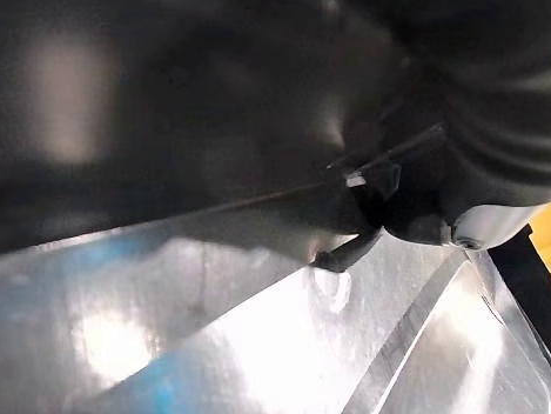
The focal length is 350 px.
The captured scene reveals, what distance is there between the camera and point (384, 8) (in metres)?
0.041

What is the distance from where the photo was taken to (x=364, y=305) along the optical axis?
105mm

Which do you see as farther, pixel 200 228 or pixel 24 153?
pixel 200 228

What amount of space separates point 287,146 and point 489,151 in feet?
0.122

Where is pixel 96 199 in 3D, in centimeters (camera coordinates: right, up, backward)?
(-2.7, 0.1, -5.3)

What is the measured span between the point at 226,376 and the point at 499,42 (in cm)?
6.5

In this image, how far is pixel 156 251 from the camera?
0.066 m

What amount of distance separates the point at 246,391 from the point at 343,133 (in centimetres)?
5.7

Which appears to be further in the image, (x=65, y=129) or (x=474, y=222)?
(x=474, y=222)

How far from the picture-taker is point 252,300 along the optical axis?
7.7 cm

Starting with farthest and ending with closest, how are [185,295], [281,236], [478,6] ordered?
[281,236]
[185,295]
[478,6]

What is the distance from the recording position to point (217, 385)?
0.208ft

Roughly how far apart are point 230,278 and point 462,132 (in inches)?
2.08

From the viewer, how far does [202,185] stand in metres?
0.064

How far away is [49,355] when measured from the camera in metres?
0.049

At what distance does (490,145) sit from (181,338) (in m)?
0.064

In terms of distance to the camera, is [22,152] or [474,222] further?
[474,222]

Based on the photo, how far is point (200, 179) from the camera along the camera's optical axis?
6.2cm

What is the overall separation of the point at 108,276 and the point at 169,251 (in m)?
0.012

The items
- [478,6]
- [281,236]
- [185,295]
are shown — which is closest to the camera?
[478,6]

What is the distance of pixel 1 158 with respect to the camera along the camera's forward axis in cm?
4.0

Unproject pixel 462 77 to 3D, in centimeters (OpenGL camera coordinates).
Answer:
(2.6, 1.8, -5.1)

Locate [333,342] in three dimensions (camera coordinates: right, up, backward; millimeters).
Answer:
(16, -37, -93)
